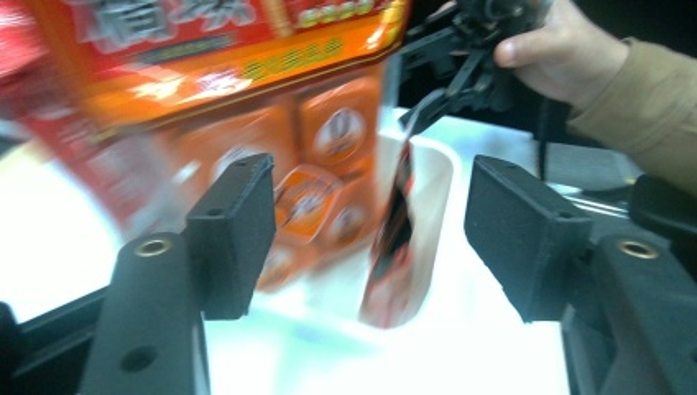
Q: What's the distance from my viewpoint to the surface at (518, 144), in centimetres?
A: about 42.0 cm
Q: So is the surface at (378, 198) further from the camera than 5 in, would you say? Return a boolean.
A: true
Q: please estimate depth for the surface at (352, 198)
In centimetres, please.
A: about 26.9 cm
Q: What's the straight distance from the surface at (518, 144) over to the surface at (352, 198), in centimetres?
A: about 25.7 cm
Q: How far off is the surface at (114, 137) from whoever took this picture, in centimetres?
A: about 16.5 cm
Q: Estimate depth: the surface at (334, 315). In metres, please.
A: about 0.274 m
